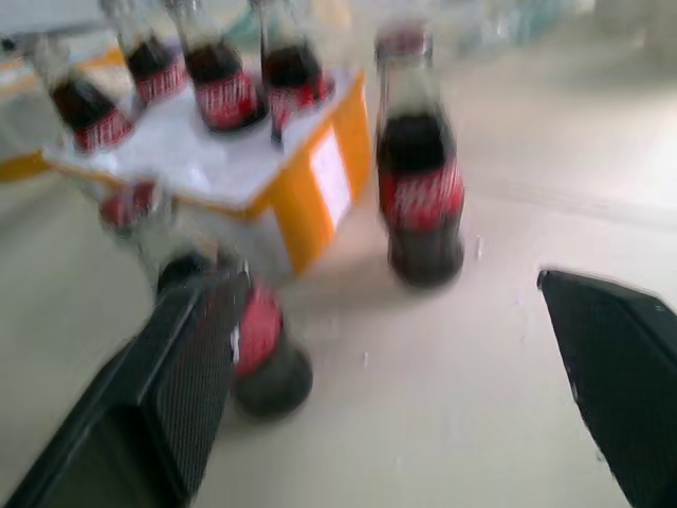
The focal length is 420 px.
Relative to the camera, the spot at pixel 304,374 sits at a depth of 26.3 cm.
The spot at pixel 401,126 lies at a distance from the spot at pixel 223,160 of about 15.4 cm.
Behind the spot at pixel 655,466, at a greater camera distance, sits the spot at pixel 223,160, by 25.7 cm.
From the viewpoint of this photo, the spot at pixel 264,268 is 32.1 cm away.
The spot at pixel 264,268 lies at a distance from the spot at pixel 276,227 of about 4.3 cm.
